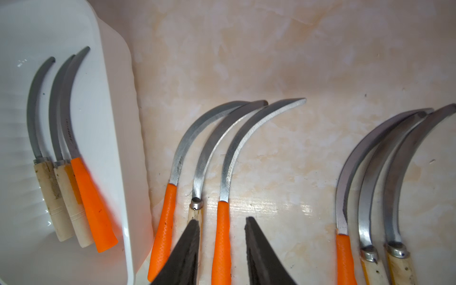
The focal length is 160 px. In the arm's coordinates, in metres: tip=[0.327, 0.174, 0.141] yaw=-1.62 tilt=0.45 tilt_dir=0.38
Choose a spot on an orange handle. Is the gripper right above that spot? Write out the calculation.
Orange handle: pixel (222, 209)
Where the gripper would land: (242, 170)
Gap right in the picture ≈ -0.025 m
Gap up in the picture ≈ -0.052 m
Picture right, in the arm's axes = (cos(yaw), sin(yaw)) = (cos(-1.62), sin(-1.62)) = (-0.049, -0.999)
Picture up, in the arm's axes = (-sin(yaw), cos(yaw)) = (0.999, -0.049)
Move = gap right * picture right + gap up * picture up = -0.025 * (-0.049, -0.999) + (-0.052) * (0.999, -0.049) = (-0.051, 0.028) m
Target = tip + move = (0.327, 0.174) + (-0.051, 0.028) = (0.276, 0.202) m
Length of the move = sqrt((-0.051)^2 + 0.028^2) = 0.058 m
Lined up (within 0.02 m)? 0.058 >= 0.02, so no
